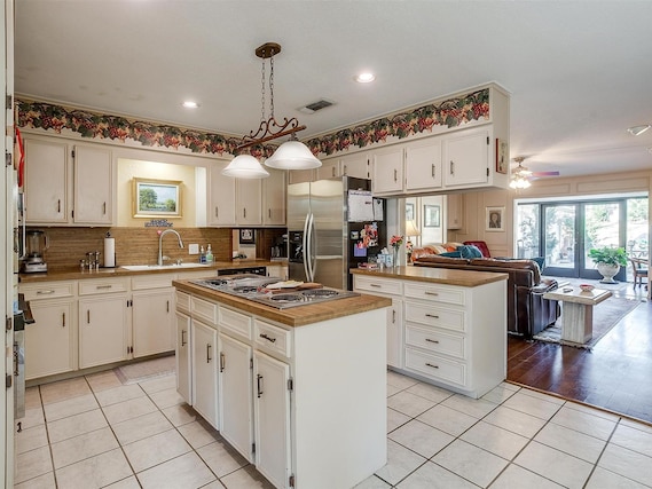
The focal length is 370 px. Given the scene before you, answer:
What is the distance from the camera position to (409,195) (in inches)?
155

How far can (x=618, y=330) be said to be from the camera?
4864 mm

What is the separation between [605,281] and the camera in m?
8.84

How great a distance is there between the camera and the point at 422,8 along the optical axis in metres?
2.08

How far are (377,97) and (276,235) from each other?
2.51m

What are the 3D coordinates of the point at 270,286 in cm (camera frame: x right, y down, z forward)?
(-36, 28, 239)

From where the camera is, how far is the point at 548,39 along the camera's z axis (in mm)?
2419

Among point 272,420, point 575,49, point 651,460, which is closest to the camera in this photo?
point 272,420

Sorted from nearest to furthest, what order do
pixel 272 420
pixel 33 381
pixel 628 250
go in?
pixel 272 420 < pixel 33 381 < pixel 628 250

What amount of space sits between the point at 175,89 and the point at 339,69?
4.82ft

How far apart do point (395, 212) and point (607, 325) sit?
3479 millimetres

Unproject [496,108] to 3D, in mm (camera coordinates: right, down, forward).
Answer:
(1458, -1166, 3157)

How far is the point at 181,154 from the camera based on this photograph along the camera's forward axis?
425cm

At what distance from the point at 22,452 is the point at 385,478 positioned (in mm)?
2150

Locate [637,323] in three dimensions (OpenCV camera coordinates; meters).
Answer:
(4.39, 1.11, 5.23)

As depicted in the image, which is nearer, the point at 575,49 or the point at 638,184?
the point at 575,49

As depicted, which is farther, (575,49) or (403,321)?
(403,321)

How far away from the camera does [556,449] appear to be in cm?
222

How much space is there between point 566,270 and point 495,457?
30.3 feet

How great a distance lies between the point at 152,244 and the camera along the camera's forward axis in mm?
4263

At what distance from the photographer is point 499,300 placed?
3.16 meters

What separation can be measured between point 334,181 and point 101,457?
299 centimetres
